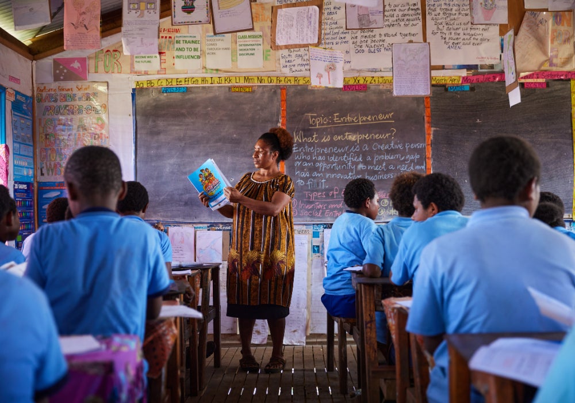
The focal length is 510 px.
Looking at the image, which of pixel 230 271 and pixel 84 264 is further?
pixel 230 271

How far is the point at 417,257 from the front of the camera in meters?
2.15

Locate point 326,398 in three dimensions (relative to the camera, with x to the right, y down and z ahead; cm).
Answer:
(24, 121, 313)

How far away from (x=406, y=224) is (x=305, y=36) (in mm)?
1682

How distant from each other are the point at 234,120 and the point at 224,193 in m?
1.42

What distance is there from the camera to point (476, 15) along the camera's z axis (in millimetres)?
3775

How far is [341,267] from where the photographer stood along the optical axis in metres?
3.29

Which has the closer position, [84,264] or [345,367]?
[84,264]

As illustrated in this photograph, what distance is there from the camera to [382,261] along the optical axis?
109 inches

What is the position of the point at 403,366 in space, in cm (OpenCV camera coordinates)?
(45, 64, 197)

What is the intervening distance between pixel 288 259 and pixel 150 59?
2.41 metres

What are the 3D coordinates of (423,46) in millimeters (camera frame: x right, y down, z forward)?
(1055, -1202, 3934)

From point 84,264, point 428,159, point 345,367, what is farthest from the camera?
point 428,159

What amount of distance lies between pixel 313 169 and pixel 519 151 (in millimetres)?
3313

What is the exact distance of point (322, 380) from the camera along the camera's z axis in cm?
353

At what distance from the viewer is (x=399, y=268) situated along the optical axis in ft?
7.39

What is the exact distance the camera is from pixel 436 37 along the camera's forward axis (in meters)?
4.66

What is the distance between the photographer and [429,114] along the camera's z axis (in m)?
4.65

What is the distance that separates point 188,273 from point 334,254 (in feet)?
3.32

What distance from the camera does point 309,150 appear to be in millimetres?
4652

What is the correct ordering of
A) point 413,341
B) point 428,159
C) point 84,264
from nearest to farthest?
point 84,264
point 413,341
point 428,159

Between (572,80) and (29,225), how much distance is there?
200 inches
